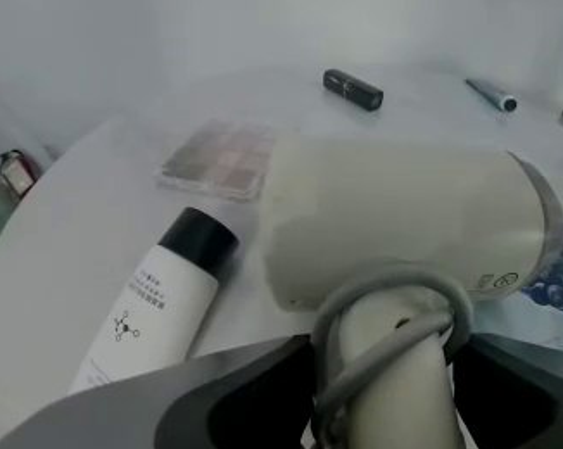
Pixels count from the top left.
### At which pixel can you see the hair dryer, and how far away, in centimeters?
(x=410, y=220), 7.4 centimeters

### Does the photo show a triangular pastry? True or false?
False.

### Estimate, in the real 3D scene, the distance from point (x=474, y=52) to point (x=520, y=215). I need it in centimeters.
41.4

